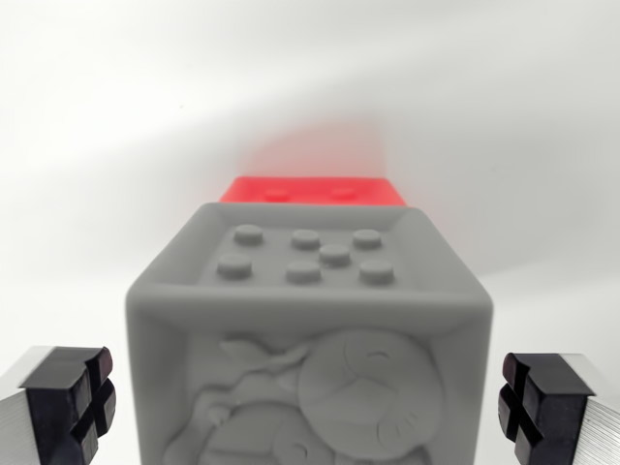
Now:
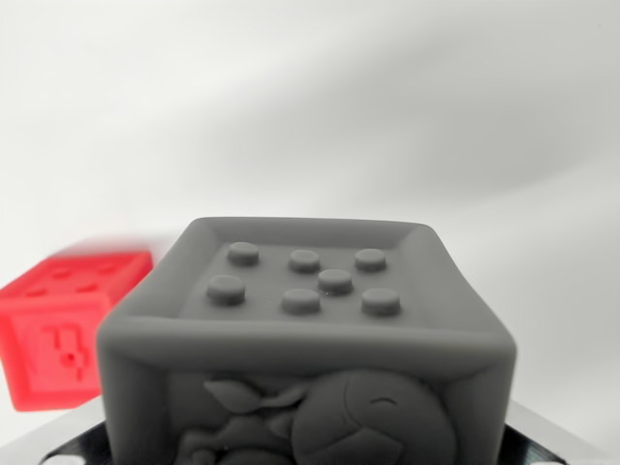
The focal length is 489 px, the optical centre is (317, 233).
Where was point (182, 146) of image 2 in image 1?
[476, 22]
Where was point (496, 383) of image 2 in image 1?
on the gripper
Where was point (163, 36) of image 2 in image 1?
out of view
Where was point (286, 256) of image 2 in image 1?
moved
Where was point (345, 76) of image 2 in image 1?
out of view
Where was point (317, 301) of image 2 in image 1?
moved
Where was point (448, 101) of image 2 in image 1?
out of view
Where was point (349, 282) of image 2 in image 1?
moved
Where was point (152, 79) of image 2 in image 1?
out of view
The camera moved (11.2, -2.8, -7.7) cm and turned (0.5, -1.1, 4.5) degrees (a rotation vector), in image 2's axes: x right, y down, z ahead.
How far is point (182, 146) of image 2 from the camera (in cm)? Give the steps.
Match in image 1: (476, 22)
Lens distortion: small
With the camera's turn undone = (476, 22) rotated by (-0.5, 1.1, -4.5) degrees = (469, 14)
Parallax in x = 469 - 182 = 287 px
Pixels from centre = 469 - 317 = 152 px
Depth = (focal length * move right - pixels from centre * move ahead) / parallax = (489 * 11.2 - 152 * (-7.7)) / 287 = (5476.8 - (-1170.4)) / 287 = 6647.2 / 287 = 23.2 cm
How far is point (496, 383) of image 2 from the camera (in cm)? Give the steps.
Match in image 1: it moves with the camera, so can't triangulate
Depth ~ 7.1 cm
